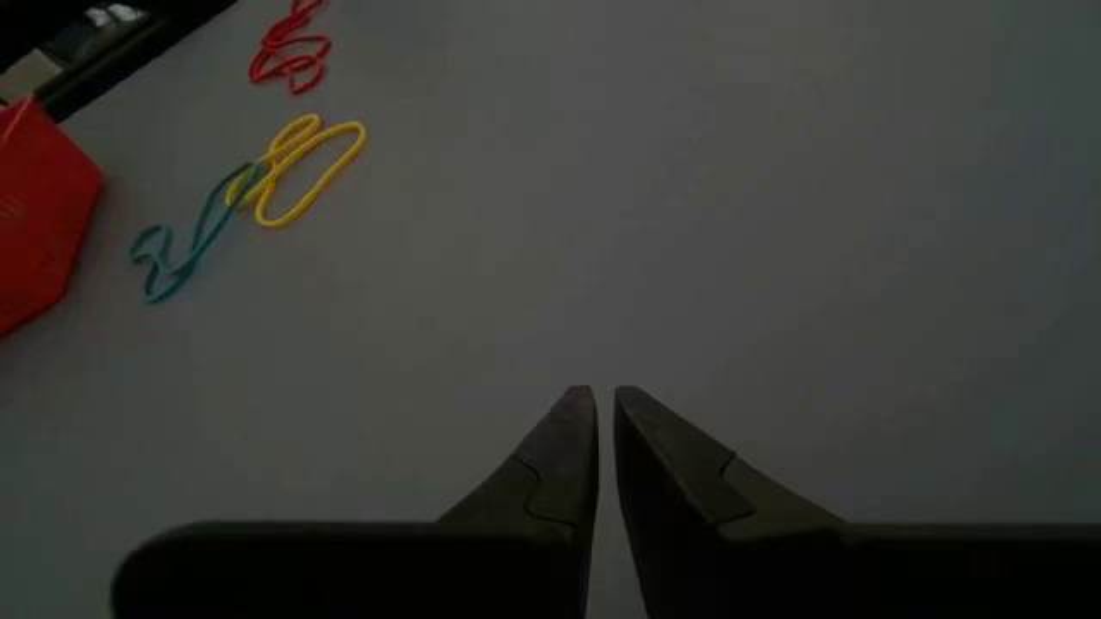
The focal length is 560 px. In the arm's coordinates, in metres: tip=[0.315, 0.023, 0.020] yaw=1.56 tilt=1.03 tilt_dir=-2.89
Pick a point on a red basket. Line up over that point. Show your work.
Red basket: at (52, 177)
Spot straight below the gripper: (654, 465)
Error right in the picture ≈ -0.334 m
Error up in the picture ≈ 0.209 m
Picture right, in the arm's axes = (cos(yaw), sin(yaw)) = (cos(1.56), sin(1.56)) = (0.011, 1.000)
Picture up, in the arm's axes = (-sin(yaw), cos(yaw)) = (-1.000, 0.011)
Move = error right · picture right + error up · picture up = -0.334 · (0.011, 1.000) + 0.209 · (-1.000, 0.011) = (-0.213, -0.332) m
Target = tip + move = (0.315, 0.023) + (-0.213, -0.332) = (0.102, -0.309) m
Distance to move = √((-0.213)² + (-0.332)²) = 0.394 m
Lined up already (within 0.02 m)? 0.394 ≥ 0.02, so no
